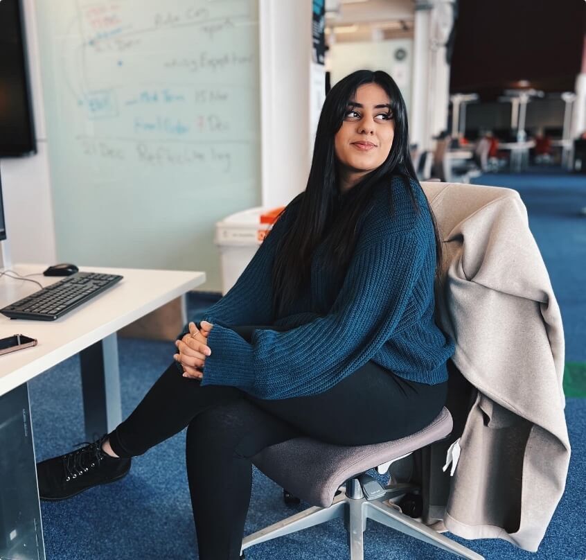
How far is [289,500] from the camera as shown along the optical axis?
5.64 feet

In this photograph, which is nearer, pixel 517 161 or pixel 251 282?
pixel 251 282

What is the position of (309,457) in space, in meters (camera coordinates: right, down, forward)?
(0.03, 0.36, 1.19)

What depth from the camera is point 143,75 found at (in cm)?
326

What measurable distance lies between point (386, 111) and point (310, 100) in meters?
1.71

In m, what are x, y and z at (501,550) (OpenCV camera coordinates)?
(0.54, 0.71, 1.53)

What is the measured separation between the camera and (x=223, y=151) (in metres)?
3.27

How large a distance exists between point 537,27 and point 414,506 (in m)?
9.54

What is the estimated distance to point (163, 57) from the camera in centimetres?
321

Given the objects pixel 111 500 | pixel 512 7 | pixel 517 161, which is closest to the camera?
pixel 111 500

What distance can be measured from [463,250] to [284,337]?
0.42 m

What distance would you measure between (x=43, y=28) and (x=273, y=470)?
314 centimetres

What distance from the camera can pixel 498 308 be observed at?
3.97 feet

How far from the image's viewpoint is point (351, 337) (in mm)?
1154

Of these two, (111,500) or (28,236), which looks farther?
(28,236)

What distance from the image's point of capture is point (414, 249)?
3.86ft

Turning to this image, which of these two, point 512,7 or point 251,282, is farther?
point 512,7

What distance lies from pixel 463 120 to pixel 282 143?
14791 millimetres

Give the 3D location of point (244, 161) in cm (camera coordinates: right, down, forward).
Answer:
(-27, -66, 324)

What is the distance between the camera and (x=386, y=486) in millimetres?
1610

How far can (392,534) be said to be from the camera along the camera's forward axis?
1.61m

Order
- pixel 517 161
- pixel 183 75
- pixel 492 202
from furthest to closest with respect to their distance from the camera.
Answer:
pixel 517 161 → pixel 183 75 → pixel 492 202

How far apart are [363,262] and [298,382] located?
0.90 feet
